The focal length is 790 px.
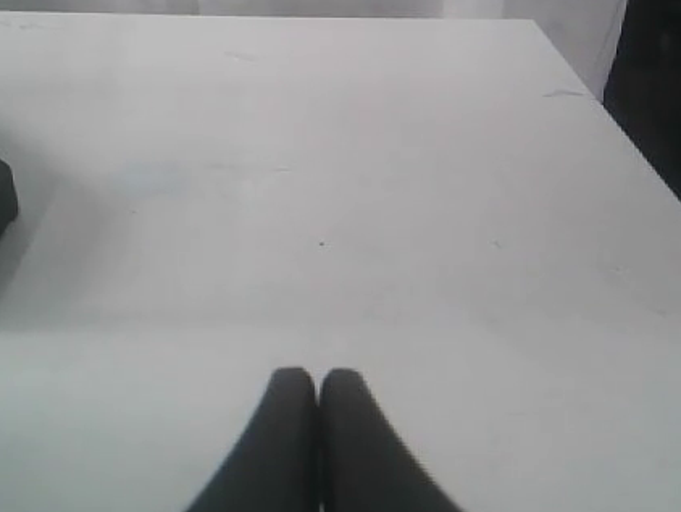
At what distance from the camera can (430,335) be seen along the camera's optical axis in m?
0.38

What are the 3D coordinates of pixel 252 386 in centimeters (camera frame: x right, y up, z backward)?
(-3.7, -5.5, -33.9)

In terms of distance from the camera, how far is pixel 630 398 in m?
0.36

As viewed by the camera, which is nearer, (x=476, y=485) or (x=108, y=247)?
(x=476, y=485)

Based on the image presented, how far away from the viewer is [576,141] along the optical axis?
573 mm

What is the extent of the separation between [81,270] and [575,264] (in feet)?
0.86

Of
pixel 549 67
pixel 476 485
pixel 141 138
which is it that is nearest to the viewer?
pixel 476 485

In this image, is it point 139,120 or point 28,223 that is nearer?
point 28,223

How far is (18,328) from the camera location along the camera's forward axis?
350 mm

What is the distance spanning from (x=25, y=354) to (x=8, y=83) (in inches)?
11.20

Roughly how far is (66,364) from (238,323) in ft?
0.26

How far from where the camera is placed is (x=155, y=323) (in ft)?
1.19

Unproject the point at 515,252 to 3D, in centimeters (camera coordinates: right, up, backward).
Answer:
(9.7, 0.2, -44.7)

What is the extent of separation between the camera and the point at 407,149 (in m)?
0.53

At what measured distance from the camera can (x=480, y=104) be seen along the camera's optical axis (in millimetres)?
609

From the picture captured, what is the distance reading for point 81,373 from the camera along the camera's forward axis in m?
0.33

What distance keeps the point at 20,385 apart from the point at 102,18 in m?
0.43

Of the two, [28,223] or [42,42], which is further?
[42,42]

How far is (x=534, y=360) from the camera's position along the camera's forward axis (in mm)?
375

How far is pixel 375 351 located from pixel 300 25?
0.43m

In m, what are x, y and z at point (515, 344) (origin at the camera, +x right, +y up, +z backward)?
(0.082, -0.042, -0.382)

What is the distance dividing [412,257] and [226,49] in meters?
0.30

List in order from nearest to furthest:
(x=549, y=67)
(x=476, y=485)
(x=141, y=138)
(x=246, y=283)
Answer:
(x=476, y=485) → (x=246, y=283) → (x=141, y=138) → (x=549, y=67)
